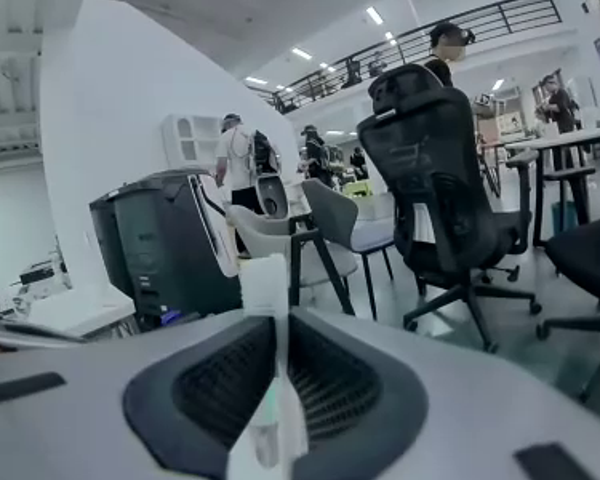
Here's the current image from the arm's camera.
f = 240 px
Seen from the camera, the point at column 327, row 95 lies at a depth of 528 cm.
The point at column 189, row 232 appears at a camera distance of 139 cm.
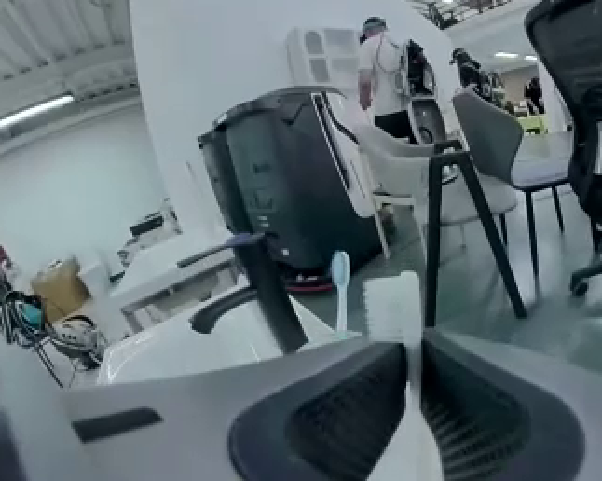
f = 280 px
Seen from the camera, the point at column 424, row 19 lies at a depth of 296 cm.
The point at column 532, row 172 appears at a camera distance of 80 cm.
